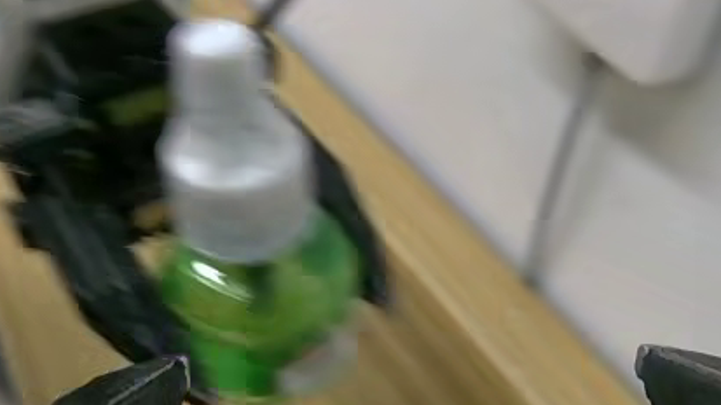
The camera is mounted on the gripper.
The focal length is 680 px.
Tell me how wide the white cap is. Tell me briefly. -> The real width of the white cap is roughly 2.6 cm.
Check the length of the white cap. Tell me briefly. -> The maximum extent of the white cap is roughly 4.5 cm.
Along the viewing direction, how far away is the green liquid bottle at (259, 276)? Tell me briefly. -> The green liquid bottle at (259, 276) has a depth from the camera of 13.9 cm.
